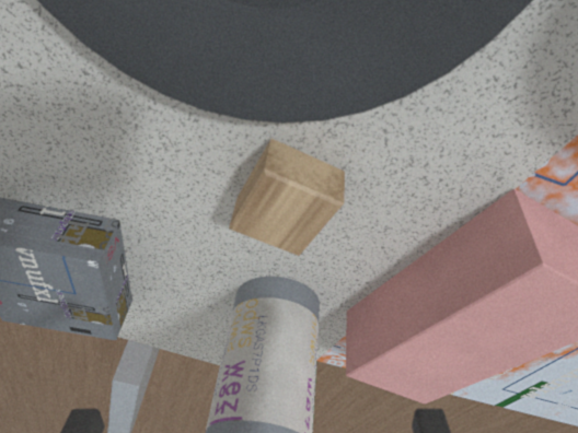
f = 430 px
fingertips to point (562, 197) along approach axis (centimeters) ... 9
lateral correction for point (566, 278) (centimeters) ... right: 12
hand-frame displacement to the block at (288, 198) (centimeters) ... right: 1, up: 3, forward: 7
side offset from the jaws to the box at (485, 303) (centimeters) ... right: 9
